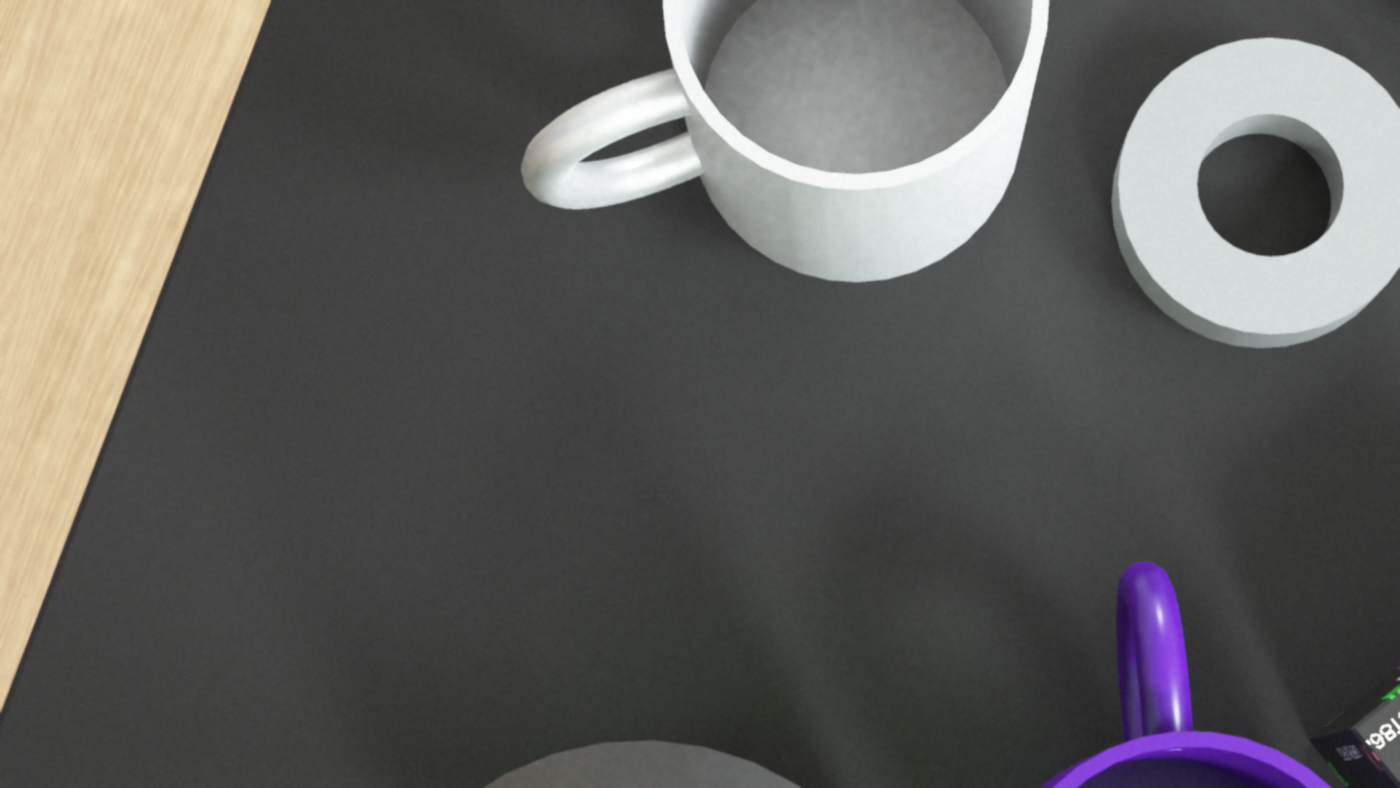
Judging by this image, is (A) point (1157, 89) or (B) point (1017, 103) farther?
(A) point (1157, 89)

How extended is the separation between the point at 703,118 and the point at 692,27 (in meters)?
0.050

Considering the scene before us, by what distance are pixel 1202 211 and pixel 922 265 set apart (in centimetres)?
6.4

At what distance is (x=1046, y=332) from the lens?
0.717 m

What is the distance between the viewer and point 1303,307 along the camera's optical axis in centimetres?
69.6

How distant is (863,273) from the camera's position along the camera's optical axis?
2.332 feet

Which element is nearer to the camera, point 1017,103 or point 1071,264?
point 1017,103

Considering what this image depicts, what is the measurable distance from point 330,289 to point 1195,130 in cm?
19.8

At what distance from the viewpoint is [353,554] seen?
717 mm

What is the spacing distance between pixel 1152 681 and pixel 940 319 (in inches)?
4.59

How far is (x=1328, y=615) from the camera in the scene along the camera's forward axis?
2.313 feet

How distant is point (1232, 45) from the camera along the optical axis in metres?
0.705

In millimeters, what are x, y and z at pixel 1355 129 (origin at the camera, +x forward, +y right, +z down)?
(701, 144, -58)

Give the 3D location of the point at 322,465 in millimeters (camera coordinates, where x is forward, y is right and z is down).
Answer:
(721, -85, 16)

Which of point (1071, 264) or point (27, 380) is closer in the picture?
point (1071, 264)

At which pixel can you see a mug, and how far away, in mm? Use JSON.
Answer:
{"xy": [1169, 710], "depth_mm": 635}

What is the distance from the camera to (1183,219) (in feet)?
2.296

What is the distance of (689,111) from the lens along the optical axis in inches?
25.36
